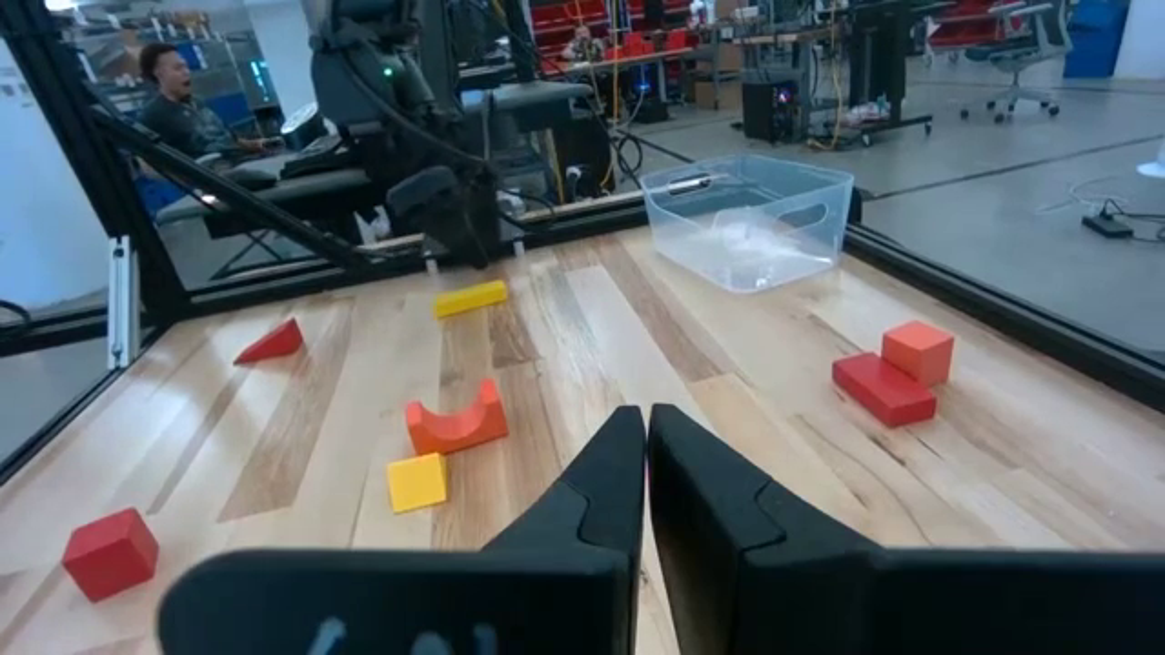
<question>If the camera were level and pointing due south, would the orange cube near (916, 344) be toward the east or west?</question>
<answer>west</answer>
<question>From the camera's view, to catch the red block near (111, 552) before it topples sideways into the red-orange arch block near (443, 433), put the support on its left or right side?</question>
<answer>right</answer>
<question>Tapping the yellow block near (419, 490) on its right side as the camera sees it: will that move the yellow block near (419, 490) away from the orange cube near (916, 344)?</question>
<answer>yes</answer>
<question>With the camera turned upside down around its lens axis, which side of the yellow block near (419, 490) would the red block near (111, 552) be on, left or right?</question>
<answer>right</answer>
